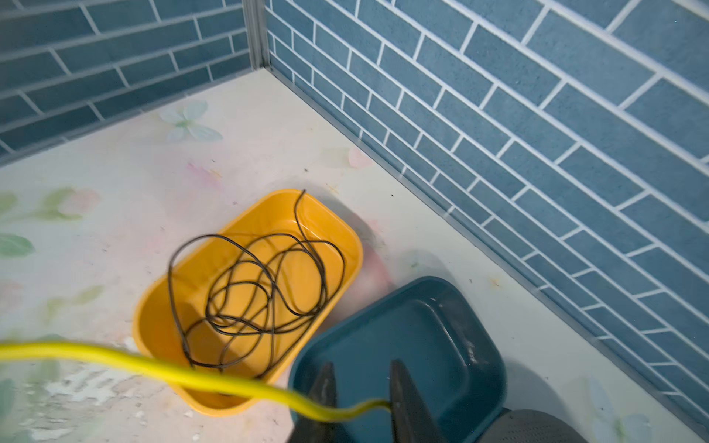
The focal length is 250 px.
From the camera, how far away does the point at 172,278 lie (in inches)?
11.01

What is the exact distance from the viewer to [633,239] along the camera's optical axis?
0.333m

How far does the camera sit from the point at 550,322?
1.412 ft

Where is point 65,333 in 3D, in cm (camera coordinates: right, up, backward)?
(-33.8, -10.8, -28.5)

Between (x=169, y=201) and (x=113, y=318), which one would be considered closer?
(x=113, y=318)

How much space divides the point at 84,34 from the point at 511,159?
671 mm

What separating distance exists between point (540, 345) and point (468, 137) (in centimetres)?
33.7

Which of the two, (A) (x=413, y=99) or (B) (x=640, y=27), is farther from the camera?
(A) (x=413, y=99)

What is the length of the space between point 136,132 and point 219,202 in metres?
0.197

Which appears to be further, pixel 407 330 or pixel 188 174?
pixel 188 174

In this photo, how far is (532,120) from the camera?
333 millimetres

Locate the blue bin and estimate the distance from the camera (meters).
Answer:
(479, 345), 0.337 meters

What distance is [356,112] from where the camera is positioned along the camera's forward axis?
0.530 m

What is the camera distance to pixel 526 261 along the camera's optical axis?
465mm

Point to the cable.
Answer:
(192, 374)

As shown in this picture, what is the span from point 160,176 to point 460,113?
1.592 ft

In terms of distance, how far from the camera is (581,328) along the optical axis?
0.459m

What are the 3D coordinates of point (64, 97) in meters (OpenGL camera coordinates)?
(-0.479, 0.204, -0.405)

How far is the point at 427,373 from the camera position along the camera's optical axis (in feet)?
1.139
